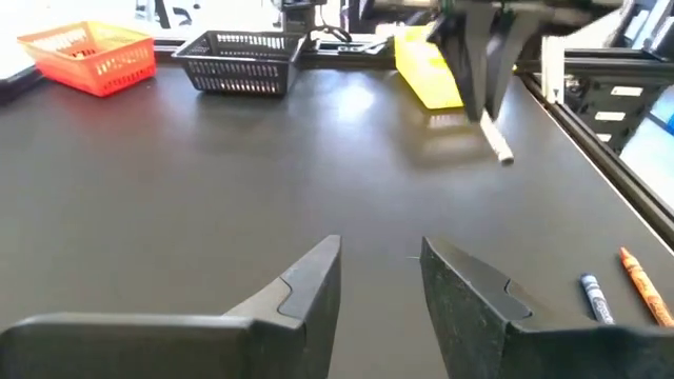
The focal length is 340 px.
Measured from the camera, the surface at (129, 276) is 0.243 meters away.
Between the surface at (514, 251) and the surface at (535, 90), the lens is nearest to the surface at (514, 251).
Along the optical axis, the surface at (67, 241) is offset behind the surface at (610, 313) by 0.040 meters.
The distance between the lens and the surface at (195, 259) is 0.256 meters.
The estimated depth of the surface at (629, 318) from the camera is 0.225 meters.
